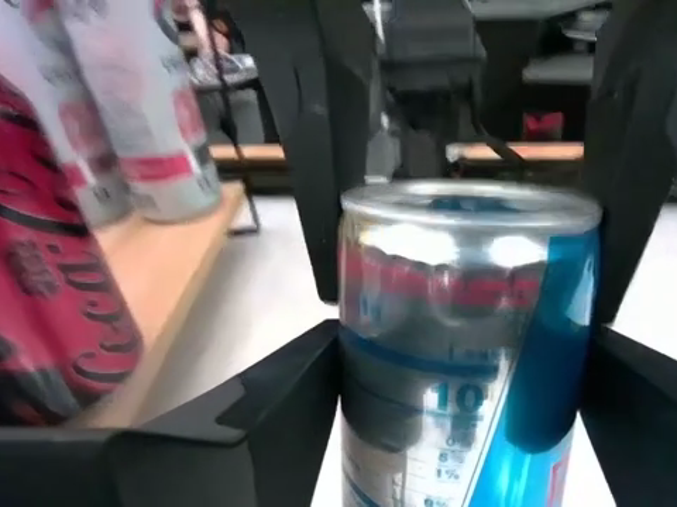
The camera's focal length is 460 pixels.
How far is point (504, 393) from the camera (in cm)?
8.0
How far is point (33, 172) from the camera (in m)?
0.139
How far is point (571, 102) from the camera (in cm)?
63.4
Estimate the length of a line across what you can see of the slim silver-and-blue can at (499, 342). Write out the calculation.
Physical size ≈ 4.7 cm
Edges: (340, 342), (587, 342)
Apparent size = 587 - 340 = 247 px
